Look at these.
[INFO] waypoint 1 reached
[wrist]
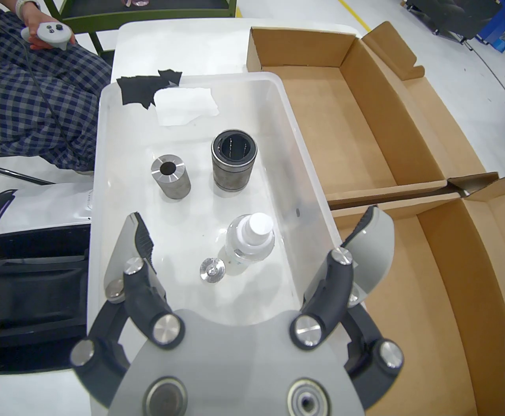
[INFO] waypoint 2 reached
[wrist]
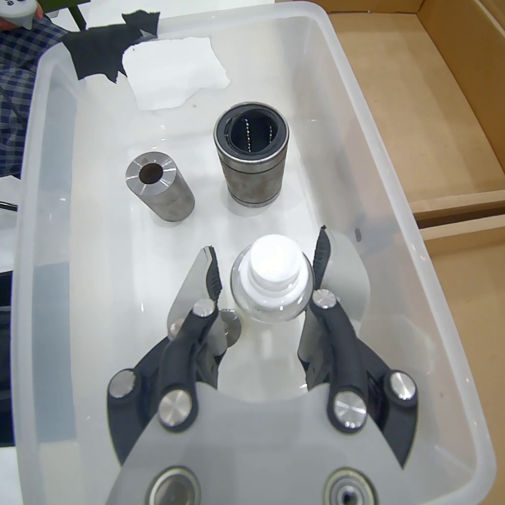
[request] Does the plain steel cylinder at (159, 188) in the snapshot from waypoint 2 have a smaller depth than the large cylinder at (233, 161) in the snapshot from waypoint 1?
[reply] yes
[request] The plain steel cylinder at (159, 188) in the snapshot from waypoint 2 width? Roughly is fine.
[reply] 4 cm
